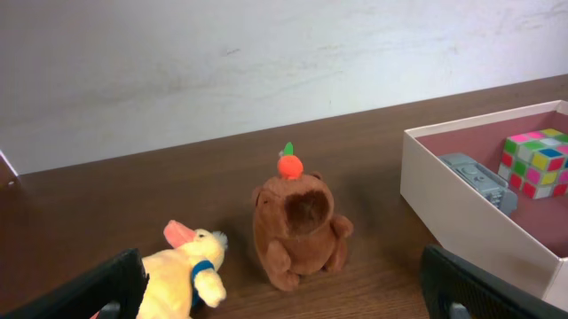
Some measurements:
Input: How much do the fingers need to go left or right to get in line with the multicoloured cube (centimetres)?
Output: 27.7cm right
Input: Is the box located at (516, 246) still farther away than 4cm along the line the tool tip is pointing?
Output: Yes
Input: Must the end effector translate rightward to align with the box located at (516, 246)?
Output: Yes
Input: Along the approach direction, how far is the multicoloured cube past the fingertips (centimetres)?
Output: Approx. 21.1cm
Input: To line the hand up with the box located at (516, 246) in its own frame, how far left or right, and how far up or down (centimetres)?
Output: 15.9cm right, then 6.6cm down
